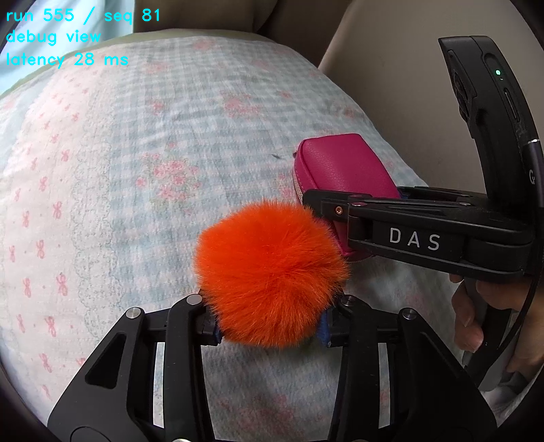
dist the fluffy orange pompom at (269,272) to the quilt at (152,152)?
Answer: 14 cm.
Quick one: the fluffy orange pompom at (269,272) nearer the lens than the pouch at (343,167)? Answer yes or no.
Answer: Yes.
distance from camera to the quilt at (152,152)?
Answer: 15 cm.
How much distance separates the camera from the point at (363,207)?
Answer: 9 cm.
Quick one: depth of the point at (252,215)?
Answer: 9 cm.
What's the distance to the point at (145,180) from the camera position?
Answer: 14 cm.
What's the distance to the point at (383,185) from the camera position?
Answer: 13 cm.
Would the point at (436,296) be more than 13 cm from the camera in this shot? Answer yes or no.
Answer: Yes.
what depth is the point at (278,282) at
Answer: 8 cm.
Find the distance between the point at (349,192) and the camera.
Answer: 12 cm.
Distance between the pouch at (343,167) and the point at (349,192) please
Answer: 3 cm.
